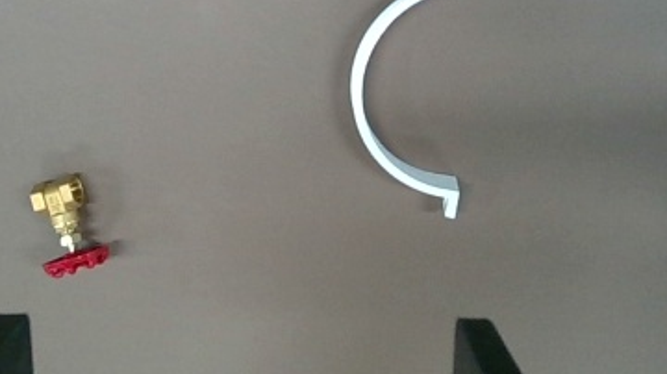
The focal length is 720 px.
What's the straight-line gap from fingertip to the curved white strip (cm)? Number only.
40.1
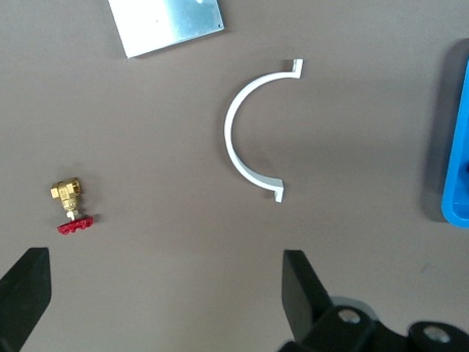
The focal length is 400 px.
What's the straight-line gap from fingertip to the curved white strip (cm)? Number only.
40.9
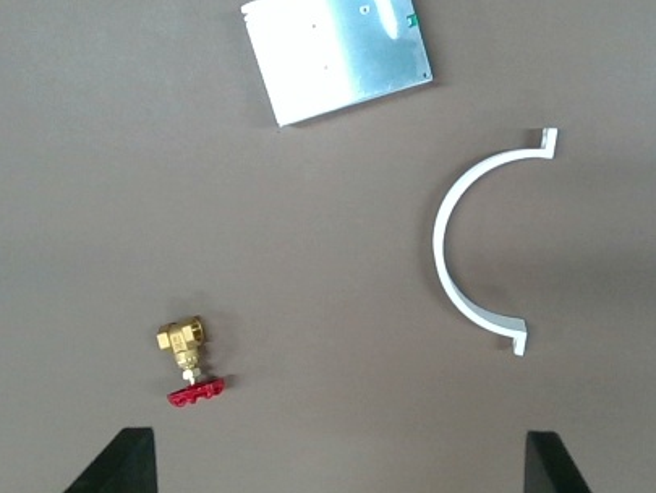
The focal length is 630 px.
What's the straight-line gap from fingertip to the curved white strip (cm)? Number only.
40.6
